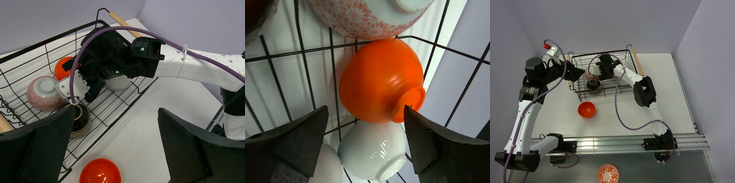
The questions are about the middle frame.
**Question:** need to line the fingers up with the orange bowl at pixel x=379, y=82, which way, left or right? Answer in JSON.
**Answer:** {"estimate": "right"}

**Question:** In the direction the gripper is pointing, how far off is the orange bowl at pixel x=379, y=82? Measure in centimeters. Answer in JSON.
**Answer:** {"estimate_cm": 1.7}

